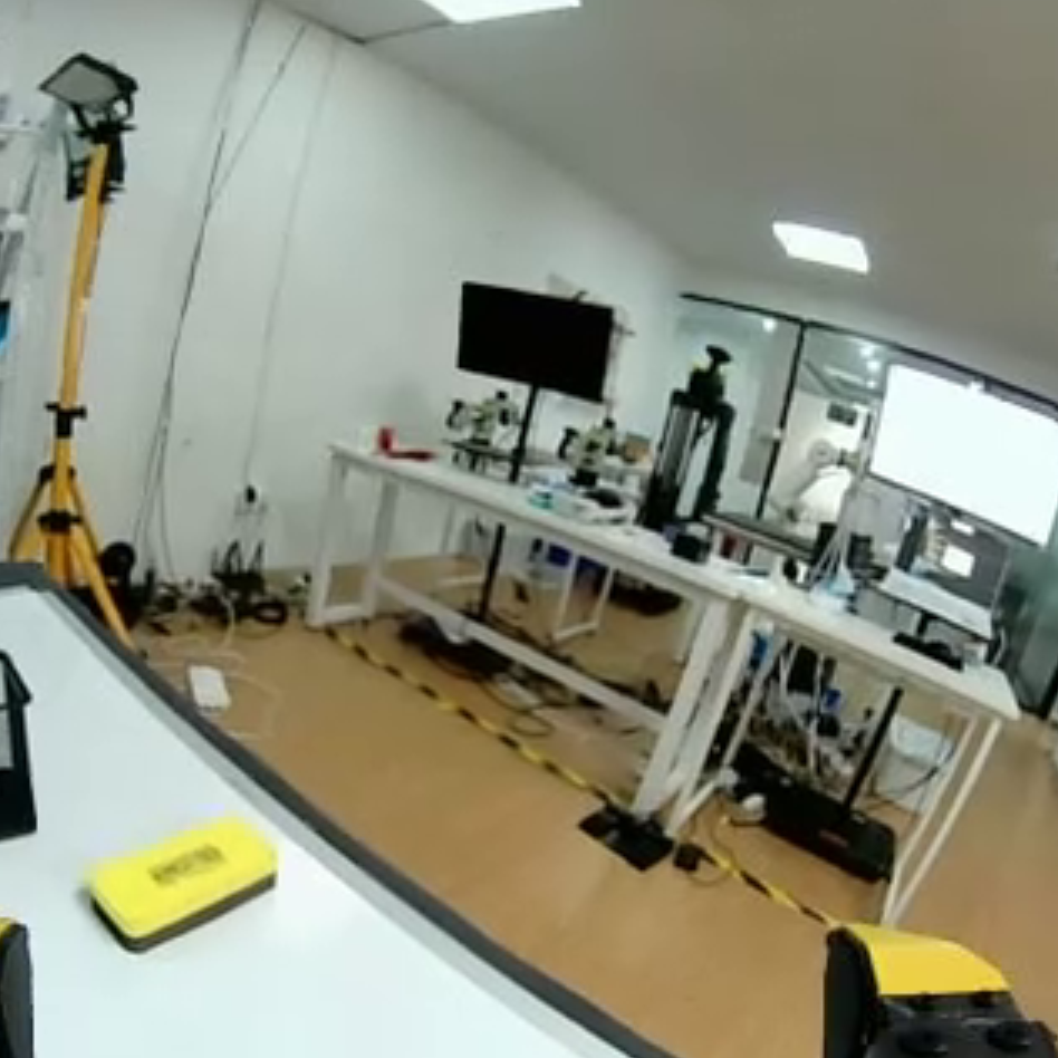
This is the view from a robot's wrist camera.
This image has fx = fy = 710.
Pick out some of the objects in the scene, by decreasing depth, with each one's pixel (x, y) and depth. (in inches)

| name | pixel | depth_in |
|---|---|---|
| black monitor | [527, 339] | 94.6 |
| yellow tripod | [55, 527] | 67.3 |
| white workbench | [982, 701] | 49.0 |
| yellow whiteboard eraser | [169, 888] | 13.5 |

